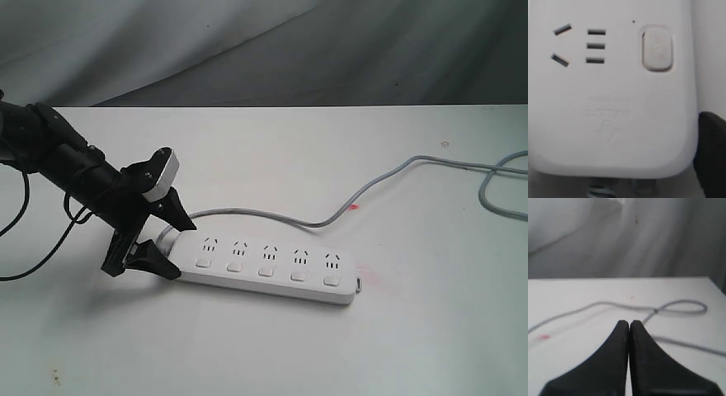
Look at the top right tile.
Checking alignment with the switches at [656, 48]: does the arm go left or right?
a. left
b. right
b. right
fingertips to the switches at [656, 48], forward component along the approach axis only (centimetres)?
1.6 centimetres.
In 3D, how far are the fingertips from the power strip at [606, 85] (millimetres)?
24 millimetres.
